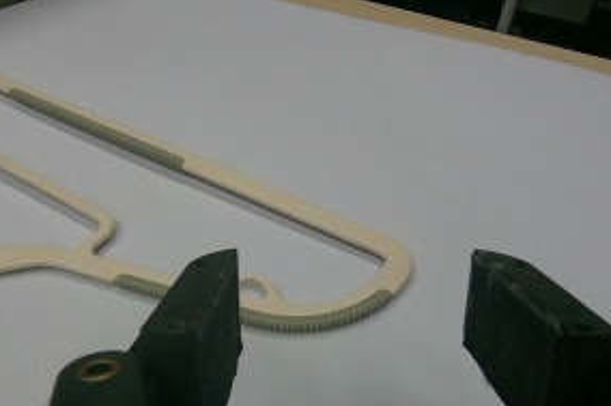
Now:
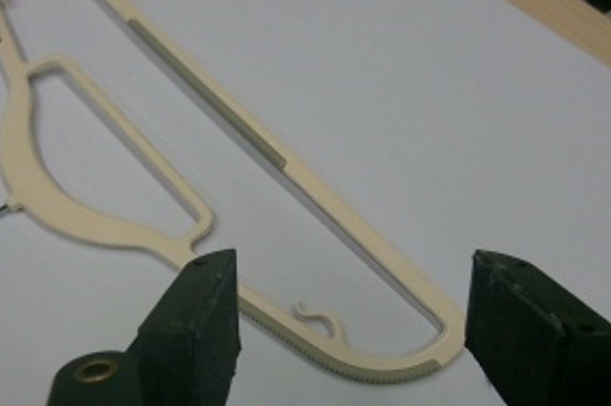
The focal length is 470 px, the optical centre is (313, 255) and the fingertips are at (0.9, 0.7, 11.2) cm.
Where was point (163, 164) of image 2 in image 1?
[54, 190]
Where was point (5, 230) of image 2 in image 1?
out of view
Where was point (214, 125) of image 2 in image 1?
[105, 151]
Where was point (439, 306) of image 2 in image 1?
[375, 241]
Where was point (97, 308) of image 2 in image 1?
out of view
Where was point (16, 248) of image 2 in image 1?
out of view
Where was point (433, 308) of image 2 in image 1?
[369, 246]
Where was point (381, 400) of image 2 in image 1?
[330, 347]
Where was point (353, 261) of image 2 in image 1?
[273, 226]
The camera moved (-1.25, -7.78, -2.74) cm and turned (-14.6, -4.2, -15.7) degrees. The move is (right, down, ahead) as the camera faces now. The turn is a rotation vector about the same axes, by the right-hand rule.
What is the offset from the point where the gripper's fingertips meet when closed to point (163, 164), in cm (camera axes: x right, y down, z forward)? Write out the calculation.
Match in image 1: (54, 190)
Lens distortion: small
Without the rotation = (54, 190) rotated by (14.6, 4.2, 15.7) degrees = (121, -2)
Parallax in y = -2 − 164 = -166 px
Pixels from centre = -2 − 255 = -257 px
Depth = (focal length × move down − pixels from centre × move ahead) ÷ parallax = (470 × (-7.78) − (-257) × (-2.74)) ÷ (-166) = (-3656.6 − 704.18) ÷ (-166) = -4360.78 ÷ (-166) = 26.3 cm
Right of the camera = (x − centre x) × depth ÷ focal length = (163 − 313) × 26.3 ÷ 470 = -8.4 cm
Down from the camera = (y − centre y) × depth ÷ focal length = (164 − 255) × 26.3 ÷ 470 = -5.1 cm
From the fingertips = (right, down, depth) − fingertips = (-8.4, -5.1, 26.3) − (0.9, 0.7, 11.2) = (-9.3, -5.8, 15.1) cm
Between the fingers? no
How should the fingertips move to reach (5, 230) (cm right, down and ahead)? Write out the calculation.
Match in image 1: out of view, so can't triangulate
Estimated depth ≈ 23.6 cm
Right of the camera = (x − centre x) × depth ÷ focal length = (5 − 313) × 23.6 ÷ 470 = -15.5 cm
Down from the camera = (y − centre y) × depth ÷ focal length = (230 − 255) × 23.6 ÷ 470 = -1.3 cm
From the fingertips = (right, down, depth) − fingertips = (-15.5, -1.3, 23.6) − (0.9, 0.7, 11.2) = (-16.4, -2.0, 12.4) cm
Between the fingers? no
